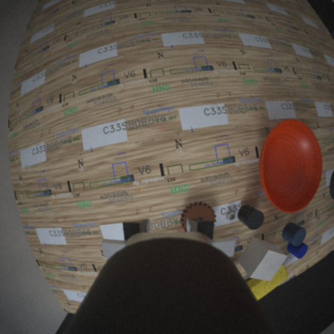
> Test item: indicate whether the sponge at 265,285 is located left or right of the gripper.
Right.
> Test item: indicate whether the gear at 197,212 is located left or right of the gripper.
Right.
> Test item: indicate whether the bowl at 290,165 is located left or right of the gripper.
Right.
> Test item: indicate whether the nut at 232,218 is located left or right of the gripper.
Right.
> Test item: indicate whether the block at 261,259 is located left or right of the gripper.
Right.
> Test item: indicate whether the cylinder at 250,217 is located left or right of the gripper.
Right.
